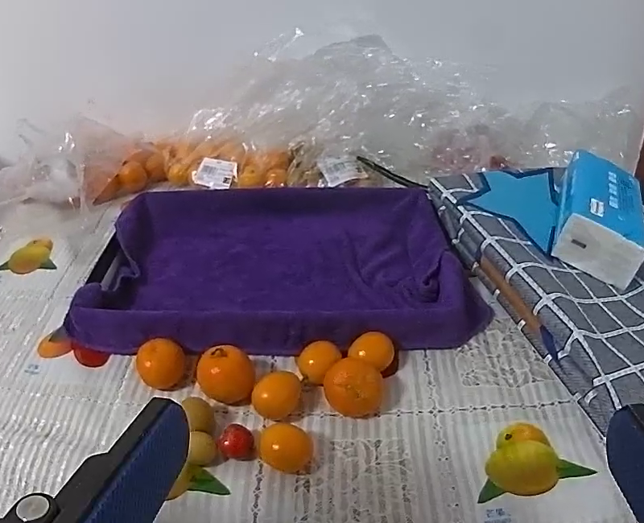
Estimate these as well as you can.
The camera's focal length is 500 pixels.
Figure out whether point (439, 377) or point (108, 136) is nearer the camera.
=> point (439, 377)
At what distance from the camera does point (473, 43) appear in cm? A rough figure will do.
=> about 60 centimeters
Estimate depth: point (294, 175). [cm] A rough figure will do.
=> about 60 centimeters
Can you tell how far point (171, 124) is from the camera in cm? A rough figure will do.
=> about 68 centimeters
